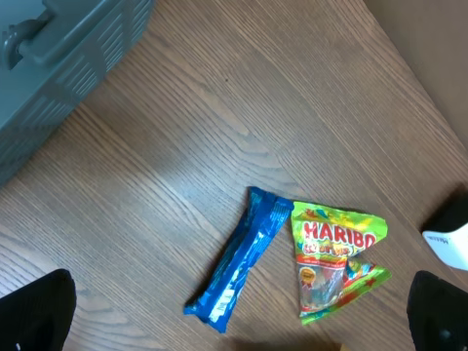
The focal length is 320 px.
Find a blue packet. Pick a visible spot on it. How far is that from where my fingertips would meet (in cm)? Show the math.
Where the fingertips would meet: pixel (234, 288), depth ≈ 9.5 cm
Blue packet: pixel (269, 209), depth ≈ 38.9 cm
Forward = object depth − fingertip depth = 38.9 − 9.5 = 29.4 cm
Right of the fingertips ≈ 4.0 cm
Down from the fingertips ≈ 0.6 cm
Total distance = √(forward² + right² + down²) = √(29.4² + 4.0² + 0.6²) = 29.7 cm
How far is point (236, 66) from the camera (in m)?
0.411
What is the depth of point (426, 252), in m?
0.522
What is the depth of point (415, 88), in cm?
48.8
